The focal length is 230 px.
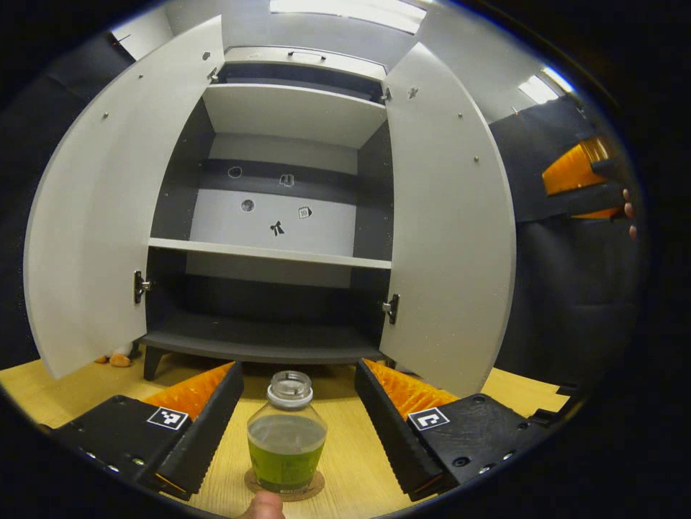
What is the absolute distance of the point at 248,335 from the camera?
447 millimetres

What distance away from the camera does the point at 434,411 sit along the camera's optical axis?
0.241 ft

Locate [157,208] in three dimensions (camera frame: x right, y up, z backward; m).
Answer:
(-0.341, 0.112, -0.316)

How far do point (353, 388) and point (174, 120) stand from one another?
2.514 ft

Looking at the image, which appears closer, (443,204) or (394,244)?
(443,204)

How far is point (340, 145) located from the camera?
69.3 cm

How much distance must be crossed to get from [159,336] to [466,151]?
0.621 meters

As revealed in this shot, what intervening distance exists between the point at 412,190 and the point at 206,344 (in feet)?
1.641

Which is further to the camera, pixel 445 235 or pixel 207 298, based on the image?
pixel 207 298

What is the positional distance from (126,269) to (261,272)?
0.389 metres

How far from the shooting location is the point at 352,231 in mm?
713

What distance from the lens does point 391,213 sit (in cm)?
48.5

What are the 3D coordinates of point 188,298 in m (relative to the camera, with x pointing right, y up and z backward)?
(-0.428, -0.124, -0.531)

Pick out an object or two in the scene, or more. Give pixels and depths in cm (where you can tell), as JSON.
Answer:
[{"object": "coaster", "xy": [283, 491]}, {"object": "cabinet", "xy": [273, 216], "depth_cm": 63.2}]

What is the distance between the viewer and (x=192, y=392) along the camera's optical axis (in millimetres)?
82

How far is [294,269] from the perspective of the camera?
635 millimetres

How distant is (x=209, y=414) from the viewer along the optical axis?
0.068 meters

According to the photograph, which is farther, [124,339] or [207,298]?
[207,298]
